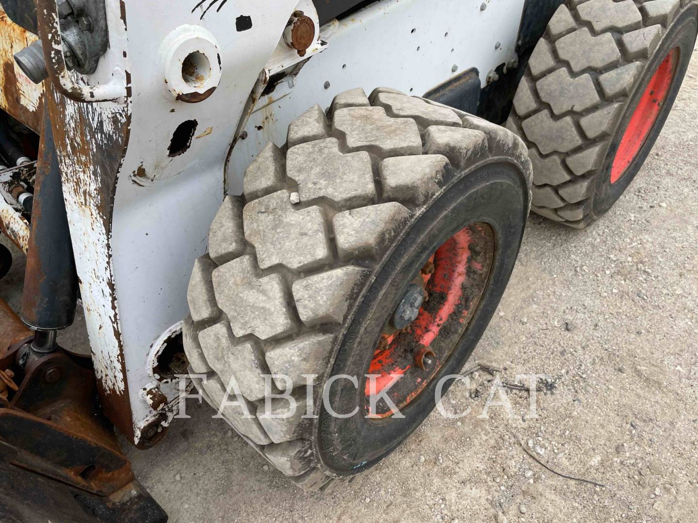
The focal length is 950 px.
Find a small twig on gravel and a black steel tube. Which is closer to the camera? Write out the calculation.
Small twig on gravel: at (548, 467), depth ~ 211.5 cm
Black steel tube: at (49, 247), depth ~ 178.9 cm
Compare the depths: 178.9 < 211.5
Closer to the camera: black steel tube
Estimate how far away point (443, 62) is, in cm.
218.2
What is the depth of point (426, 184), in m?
1.63
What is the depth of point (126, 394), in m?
1.82
